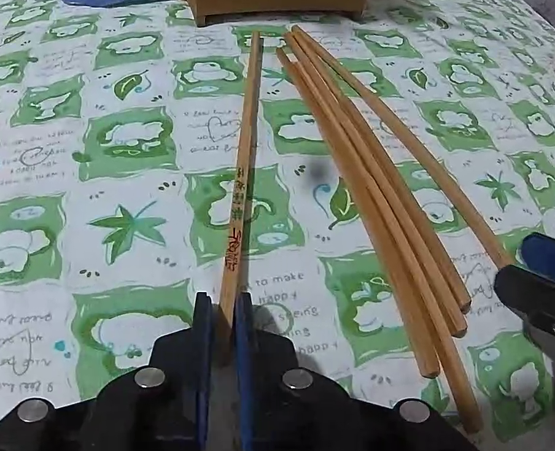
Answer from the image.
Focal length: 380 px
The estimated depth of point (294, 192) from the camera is 161 millimetres.
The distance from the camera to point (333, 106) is 194 millimetres.
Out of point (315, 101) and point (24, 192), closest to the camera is point (24, 192).
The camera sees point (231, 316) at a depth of 126 millimetres.
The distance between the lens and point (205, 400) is 72 millimetres.
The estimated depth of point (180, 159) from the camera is 163 millimetres.
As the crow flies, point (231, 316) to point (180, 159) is 77 millimetres.
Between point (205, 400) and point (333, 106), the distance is 164 millimetres.
